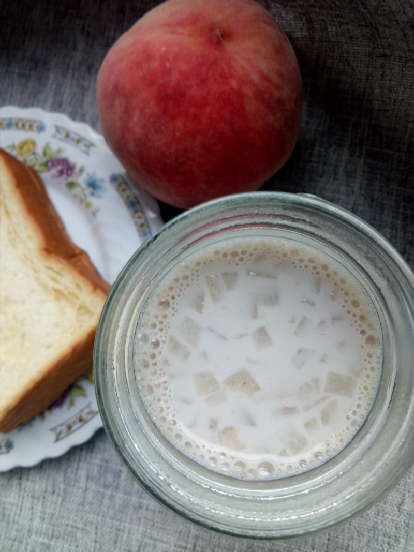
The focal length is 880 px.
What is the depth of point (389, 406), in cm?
21.8
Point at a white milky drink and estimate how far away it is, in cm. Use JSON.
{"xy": [258, 357], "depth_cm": 22.2}
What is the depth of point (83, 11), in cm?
27.8
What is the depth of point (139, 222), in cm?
26.4
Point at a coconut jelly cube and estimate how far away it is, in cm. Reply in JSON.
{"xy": [241, 383], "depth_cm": 22.1}
